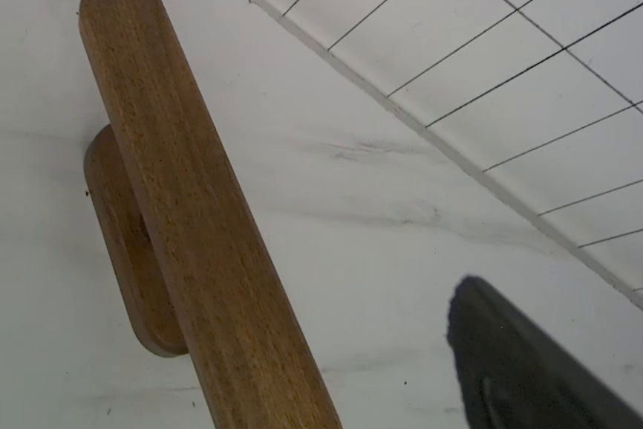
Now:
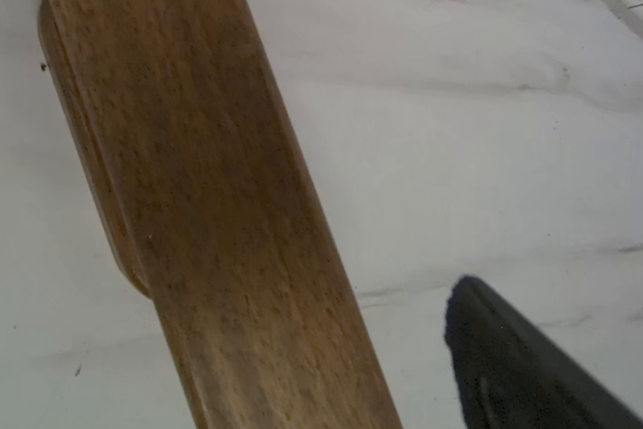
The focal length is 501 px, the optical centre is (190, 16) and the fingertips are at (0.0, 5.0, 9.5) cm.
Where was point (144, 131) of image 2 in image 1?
[168, 193]
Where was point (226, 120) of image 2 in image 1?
[209, 188]
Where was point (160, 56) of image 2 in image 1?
[175, 155]
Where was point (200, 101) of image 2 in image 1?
[196, 178]
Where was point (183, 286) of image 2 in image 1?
[202, 306]
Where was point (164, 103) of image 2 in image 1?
[178, 179]
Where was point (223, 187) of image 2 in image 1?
[209, 221]
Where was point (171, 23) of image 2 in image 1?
[180, 139]
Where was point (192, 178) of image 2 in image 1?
[194, 218]
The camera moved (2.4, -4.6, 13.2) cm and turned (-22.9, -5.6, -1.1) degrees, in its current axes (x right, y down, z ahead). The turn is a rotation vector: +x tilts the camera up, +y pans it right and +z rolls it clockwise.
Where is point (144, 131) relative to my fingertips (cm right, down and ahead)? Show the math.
Same point in image 1: (168, 193)
Lens distortion: small, but non-square pixels can throw off triangulation
Depth by eye: about 12.5 cm
Right of the camera: about -1.2 cm
Down from the camera: about 2.7 cm
Offset = (right, down, depth) - fingertips = (-1.2, 2.7, 12.5) - (0.0, 5.0, 9.5) = (-1.2, -2.3, 3.0) cm
Between the fingers? no
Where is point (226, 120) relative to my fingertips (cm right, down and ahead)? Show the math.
Same point in image 1: (209, 188)
Lens distortion: small, but non-square pixels can throw off triangulation
Depth by eye: about 13.0 cm
Right of the camera: about 0.9 cm
Down from the camera: about 2.5 cm
Offset = (right, down, depth) - fingertips = (0.9, 2.5, 13.0) - (0.0, 5.0, 9.5) = (0.9, -2.5, 3.5) cm
Between the fingers? no
